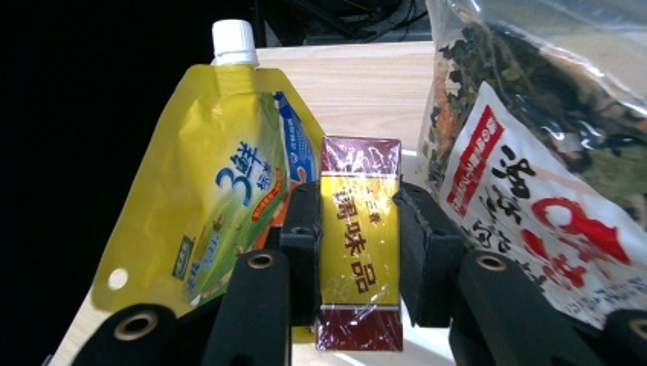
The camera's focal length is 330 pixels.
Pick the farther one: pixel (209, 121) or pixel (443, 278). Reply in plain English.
Depth comparison of pixel (209, 121) and pixel (443, 278): the farther is pixel (209, 121).
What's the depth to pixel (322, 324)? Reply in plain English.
Looking through the camera, pixel (322, 324) is about 91mm away.
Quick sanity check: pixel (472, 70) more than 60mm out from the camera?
Yes
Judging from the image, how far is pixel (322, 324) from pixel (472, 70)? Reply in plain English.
The straight-line distance between pixel (322, 324) and pixel (472, 70) is 102mm.
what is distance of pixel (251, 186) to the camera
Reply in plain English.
The depth at pixel (251, 186) is 174mm.
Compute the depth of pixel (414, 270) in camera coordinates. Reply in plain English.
The distance between the lens and pixel (414, 270) is 81mm.
